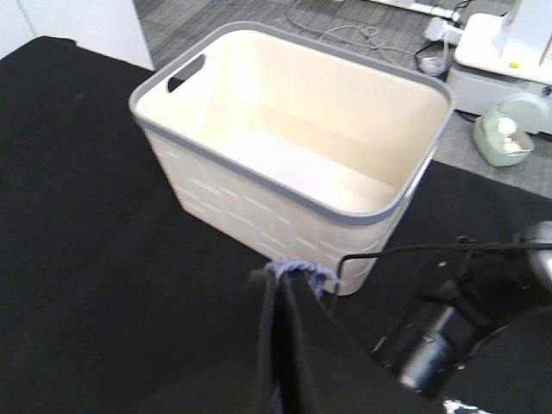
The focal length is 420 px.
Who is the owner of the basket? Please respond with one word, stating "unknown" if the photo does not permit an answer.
Unknown
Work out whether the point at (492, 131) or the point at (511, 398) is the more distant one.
the point at (492, 131)
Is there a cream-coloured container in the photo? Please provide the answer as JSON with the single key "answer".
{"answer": "yes"}
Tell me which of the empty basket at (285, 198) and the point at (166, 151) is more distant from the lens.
the point at (166, 151)
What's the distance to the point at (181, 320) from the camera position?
56.3 centimeters
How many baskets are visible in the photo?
There is one basket visible in the photo.
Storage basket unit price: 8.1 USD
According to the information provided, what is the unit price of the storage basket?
The unit price of the storage basket is 8.1 USD.
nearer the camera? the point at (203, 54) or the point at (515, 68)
the point at (203, 54)
